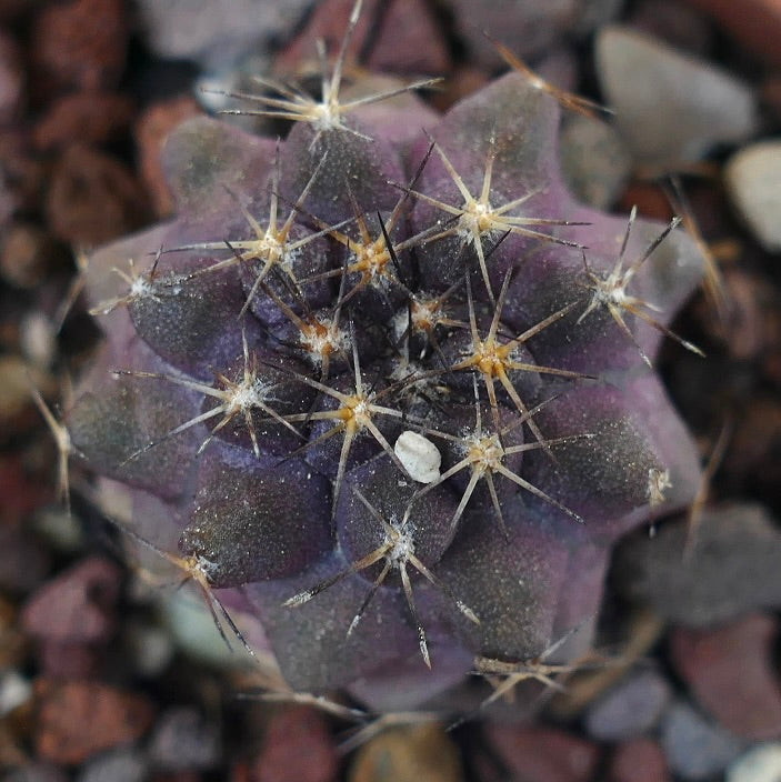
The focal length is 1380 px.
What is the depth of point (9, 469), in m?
0.141
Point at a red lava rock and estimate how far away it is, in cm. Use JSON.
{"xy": [86, 719], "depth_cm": 13.3}
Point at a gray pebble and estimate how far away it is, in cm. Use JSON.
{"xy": [670, 99], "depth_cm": 13.6}
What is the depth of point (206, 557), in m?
0.095
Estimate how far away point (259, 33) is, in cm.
14.0
